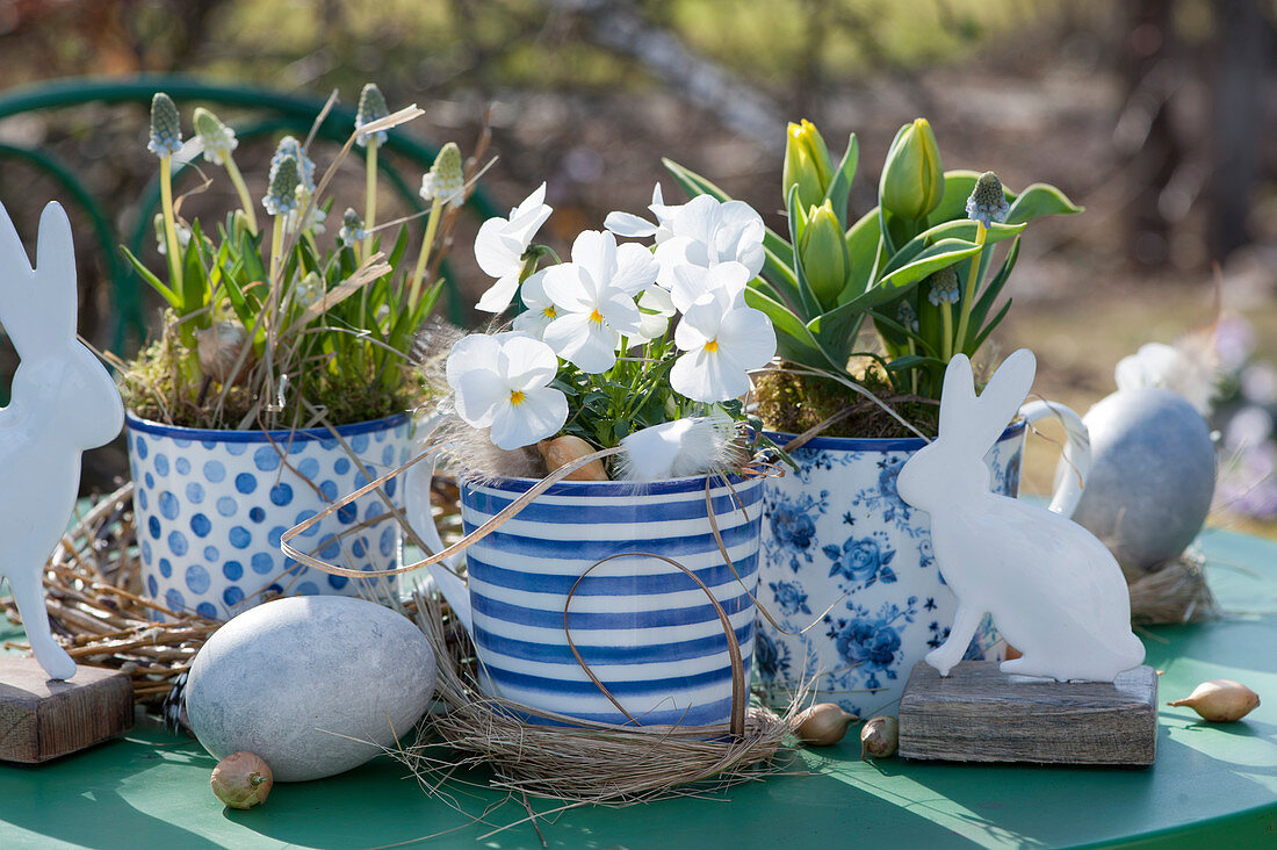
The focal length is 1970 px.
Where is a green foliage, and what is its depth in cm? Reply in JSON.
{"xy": [884, 257], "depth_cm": 65.2}
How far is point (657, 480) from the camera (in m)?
0.567
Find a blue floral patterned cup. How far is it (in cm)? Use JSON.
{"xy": [870, 566], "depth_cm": 63.1}
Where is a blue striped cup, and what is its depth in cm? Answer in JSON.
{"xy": [614, 595], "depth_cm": 57.0}
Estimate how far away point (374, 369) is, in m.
0.687
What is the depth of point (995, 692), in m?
0.598
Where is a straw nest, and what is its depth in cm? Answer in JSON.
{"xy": [575, 740], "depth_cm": 57.8}
